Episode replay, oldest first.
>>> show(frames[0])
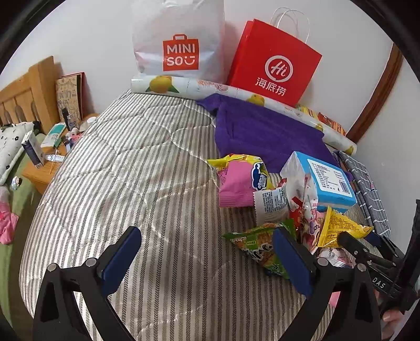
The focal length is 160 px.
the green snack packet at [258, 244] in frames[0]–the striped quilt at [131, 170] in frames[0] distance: 7.3 inches
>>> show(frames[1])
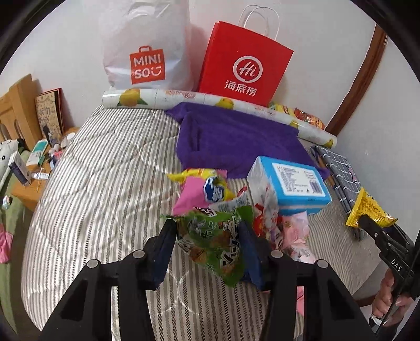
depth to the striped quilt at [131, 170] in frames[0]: 8.2 inches
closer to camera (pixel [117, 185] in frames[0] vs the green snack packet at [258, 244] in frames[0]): The green snack packet at [258, 244] in frames[0]
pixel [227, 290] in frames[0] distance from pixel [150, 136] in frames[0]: 10.1 inches
